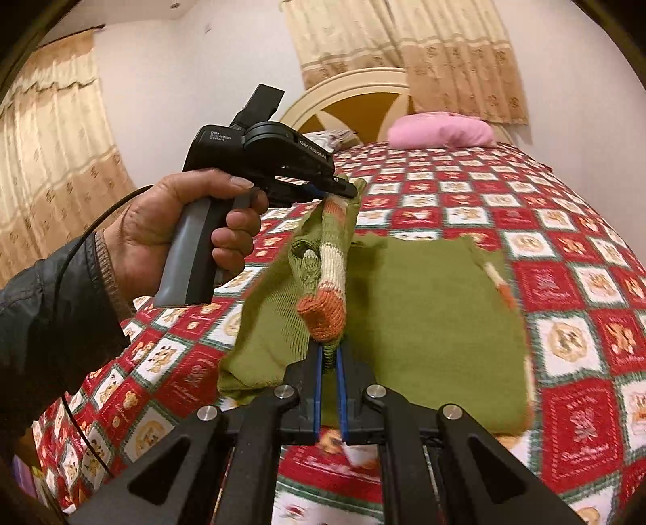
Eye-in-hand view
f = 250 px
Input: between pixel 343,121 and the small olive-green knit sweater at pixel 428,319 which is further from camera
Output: pixel 343,121
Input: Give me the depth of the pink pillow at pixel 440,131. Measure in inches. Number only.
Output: 35.7
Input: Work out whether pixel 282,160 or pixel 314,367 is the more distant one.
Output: pixel 282,160
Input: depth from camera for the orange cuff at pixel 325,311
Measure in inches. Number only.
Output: 4.3
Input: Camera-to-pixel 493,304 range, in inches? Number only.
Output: 7.8
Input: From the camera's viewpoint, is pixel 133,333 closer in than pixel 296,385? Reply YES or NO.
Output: NO
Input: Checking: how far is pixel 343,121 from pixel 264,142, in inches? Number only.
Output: 65.8
